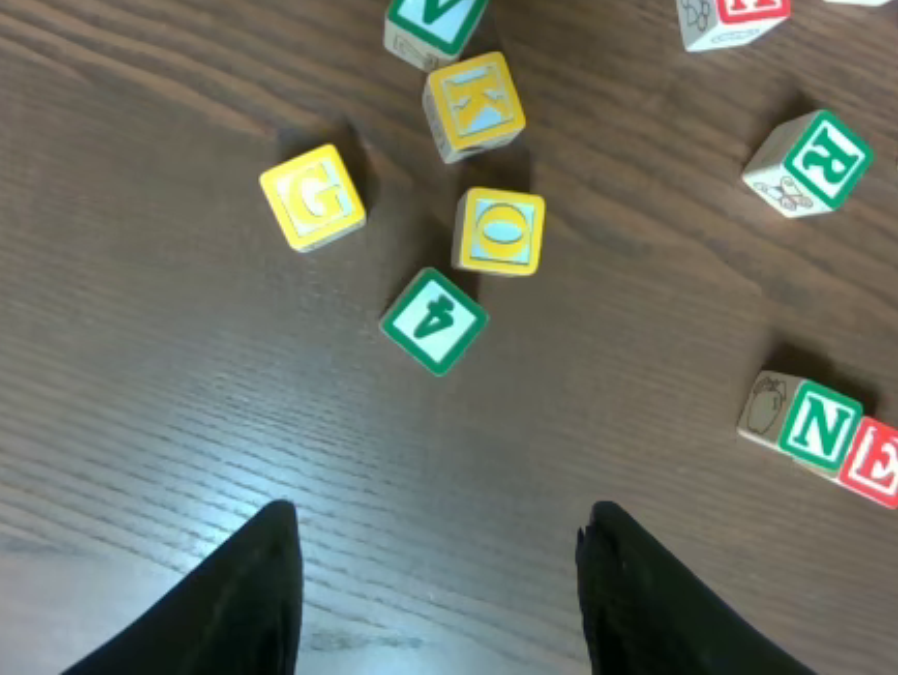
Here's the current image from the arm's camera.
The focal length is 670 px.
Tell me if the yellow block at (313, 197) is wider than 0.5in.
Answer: yes
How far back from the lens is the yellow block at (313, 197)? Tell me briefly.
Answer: From the lens, the yellow block at (313, 197) is about 9.6in away.
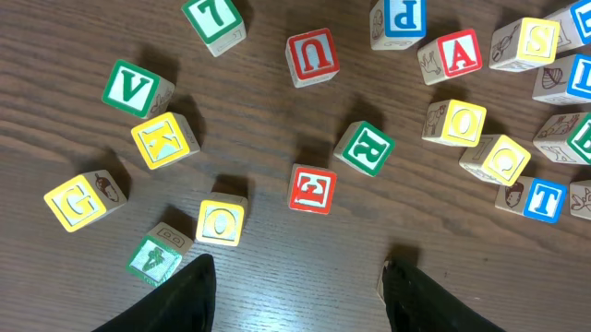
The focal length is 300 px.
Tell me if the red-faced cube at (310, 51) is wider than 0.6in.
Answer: yes
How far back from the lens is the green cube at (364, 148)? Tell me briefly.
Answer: From the lens, the green cube at (364, 148) is about 8.3in away.
